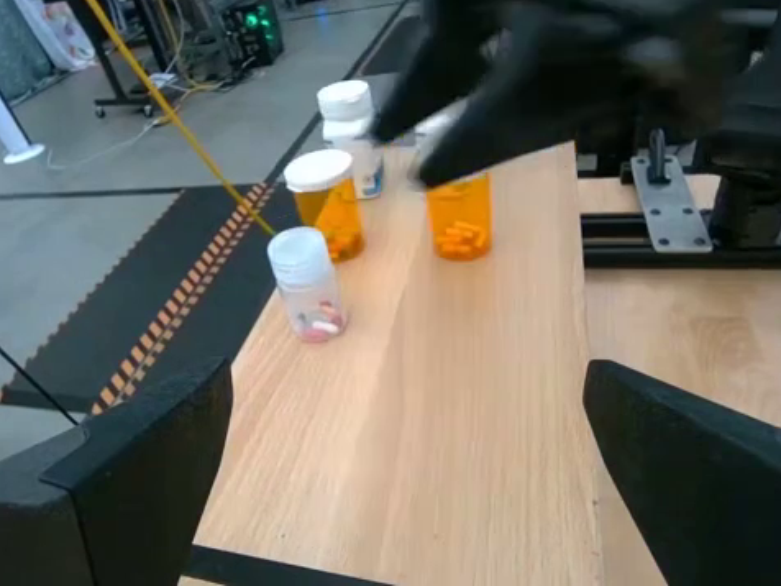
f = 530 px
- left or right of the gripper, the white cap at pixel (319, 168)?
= left
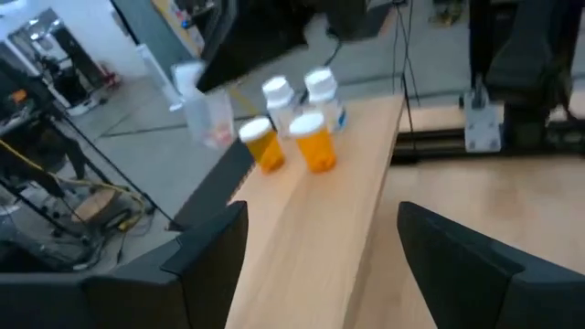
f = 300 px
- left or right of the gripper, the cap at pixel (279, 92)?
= left
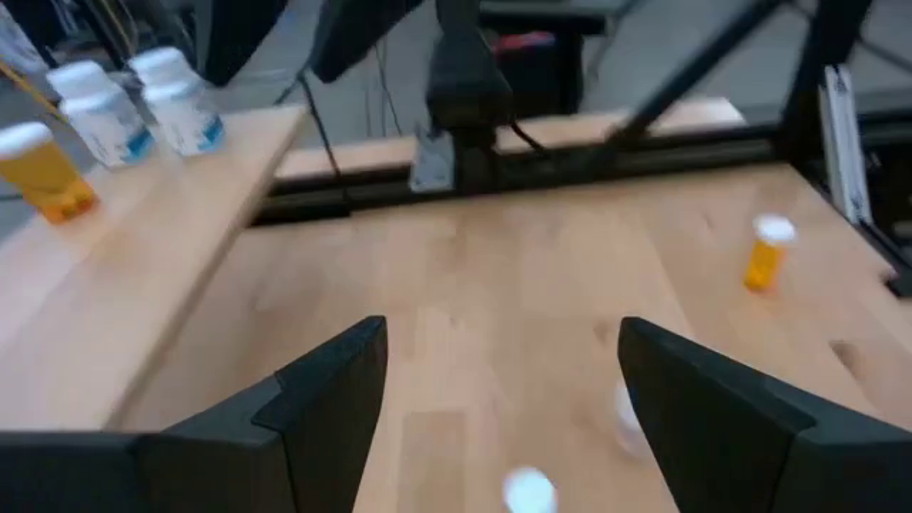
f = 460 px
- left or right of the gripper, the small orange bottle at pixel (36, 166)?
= left
